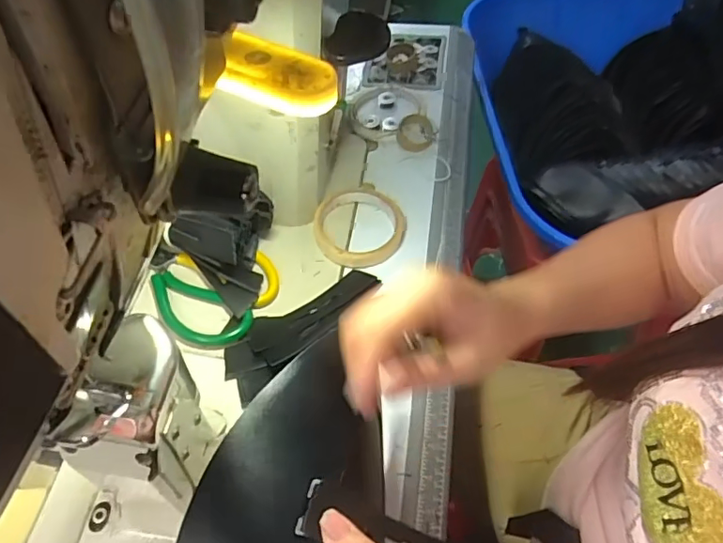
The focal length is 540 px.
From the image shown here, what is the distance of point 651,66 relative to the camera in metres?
0.887

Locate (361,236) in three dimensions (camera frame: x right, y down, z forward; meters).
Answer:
(0.000, -0.035, 0.532)

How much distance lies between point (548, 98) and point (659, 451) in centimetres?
66.1

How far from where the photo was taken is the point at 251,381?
1.448 feet

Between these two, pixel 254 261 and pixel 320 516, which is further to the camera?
pixel 254 261

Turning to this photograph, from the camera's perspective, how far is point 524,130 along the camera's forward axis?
0.802 metres

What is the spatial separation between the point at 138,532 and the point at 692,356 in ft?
1.216

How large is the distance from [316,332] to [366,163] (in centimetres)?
22.6

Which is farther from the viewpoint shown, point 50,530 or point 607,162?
point 607,162

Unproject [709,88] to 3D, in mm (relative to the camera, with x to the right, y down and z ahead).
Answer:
(525, -276, 808)

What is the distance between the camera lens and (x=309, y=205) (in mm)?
534

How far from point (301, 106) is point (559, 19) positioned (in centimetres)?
91.5

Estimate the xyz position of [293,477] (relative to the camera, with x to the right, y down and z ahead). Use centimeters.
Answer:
(-3.3, 10.0, 26.1)

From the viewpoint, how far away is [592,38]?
3.297 ft

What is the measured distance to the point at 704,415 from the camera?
266 mm

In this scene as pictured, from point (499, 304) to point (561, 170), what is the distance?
473mm

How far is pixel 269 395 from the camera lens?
27.9 cm

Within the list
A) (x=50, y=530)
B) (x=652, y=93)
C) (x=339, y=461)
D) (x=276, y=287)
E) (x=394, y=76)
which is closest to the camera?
(x=339, y=461)

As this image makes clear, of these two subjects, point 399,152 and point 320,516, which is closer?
point 320,516

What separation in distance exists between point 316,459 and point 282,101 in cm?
17.5

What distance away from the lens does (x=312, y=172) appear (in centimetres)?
49.6

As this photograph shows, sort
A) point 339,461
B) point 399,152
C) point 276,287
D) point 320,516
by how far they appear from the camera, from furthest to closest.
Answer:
point 399,152, point 276,287, point 339,461, point 320,516

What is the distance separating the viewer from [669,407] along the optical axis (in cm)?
28.5
